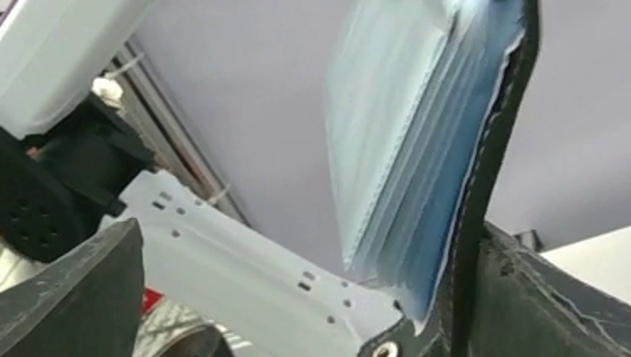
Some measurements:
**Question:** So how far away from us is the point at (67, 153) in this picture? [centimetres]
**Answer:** 43 centimetres or so.

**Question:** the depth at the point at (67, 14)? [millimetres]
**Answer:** 369 millimetres from the camera.

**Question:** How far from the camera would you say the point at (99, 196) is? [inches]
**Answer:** Roughly 17 inches from the viewpoint.

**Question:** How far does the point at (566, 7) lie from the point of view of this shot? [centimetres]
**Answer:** I'd estimate 64 centimetres.

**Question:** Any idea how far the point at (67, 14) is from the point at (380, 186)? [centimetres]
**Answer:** ~28 centimetres

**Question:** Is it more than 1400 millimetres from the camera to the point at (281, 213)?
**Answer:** No

